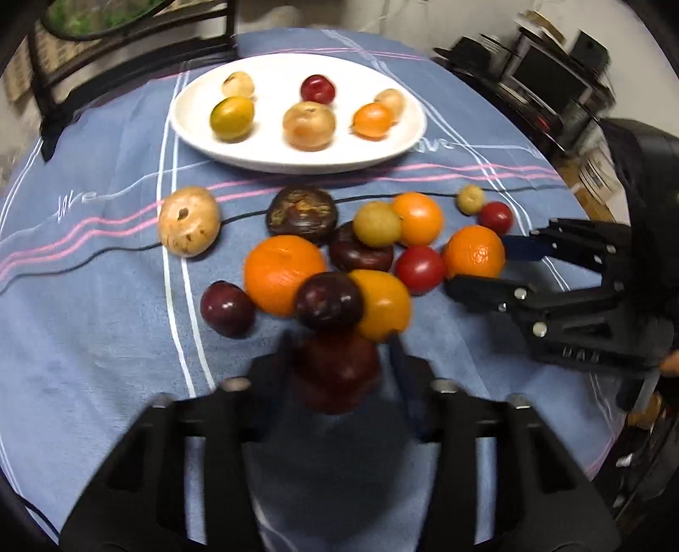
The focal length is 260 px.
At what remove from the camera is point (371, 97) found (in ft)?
0.864

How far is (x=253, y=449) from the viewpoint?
4.23 inches

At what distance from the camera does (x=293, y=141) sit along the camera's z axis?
0.190m

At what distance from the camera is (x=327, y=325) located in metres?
0.104

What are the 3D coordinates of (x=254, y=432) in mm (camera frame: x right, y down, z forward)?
(-25, 48, 63)

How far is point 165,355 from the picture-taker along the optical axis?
0.393 ft

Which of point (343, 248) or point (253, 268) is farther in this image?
point (343, 248)

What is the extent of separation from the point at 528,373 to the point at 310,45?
0.555 metres

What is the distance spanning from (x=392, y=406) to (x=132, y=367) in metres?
0.154

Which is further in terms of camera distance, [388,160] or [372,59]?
[372,59]

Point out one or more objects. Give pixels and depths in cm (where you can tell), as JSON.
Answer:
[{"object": "white plate", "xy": [407, 141], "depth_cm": 20.2}, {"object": "brown fruit", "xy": [189, 221], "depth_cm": 13.5}, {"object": "dark red fruit", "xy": [334, 374], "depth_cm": 10.2}, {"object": "dark chair", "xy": [141, 69]}]

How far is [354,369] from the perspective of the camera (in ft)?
0.341

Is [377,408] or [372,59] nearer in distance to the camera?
[377,408]

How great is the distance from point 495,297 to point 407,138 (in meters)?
0.162

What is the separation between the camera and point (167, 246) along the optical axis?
13.3 cm

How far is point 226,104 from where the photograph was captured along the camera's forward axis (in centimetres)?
16.7

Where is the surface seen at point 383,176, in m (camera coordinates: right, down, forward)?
(0.037, -0.079, 0.209)

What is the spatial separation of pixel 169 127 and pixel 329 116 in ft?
0.575
